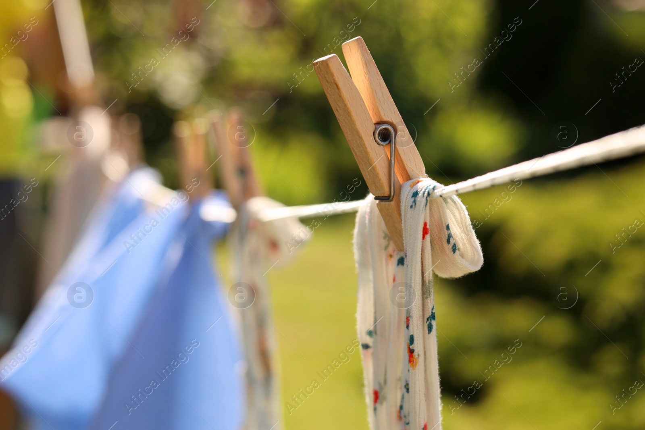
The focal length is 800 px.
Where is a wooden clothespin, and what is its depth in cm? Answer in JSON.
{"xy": [369, 129], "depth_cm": 25.9}
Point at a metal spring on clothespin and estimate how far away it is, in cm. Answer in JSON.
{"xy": [383, 140], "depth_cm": 26.4}
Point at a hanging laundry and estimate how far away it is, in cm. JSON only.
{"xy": [95, 238], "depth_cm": 55.5}
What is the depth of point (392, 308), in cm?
27.9
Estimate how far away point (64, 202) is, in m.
0.660
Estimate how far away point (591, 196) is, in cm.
82.1
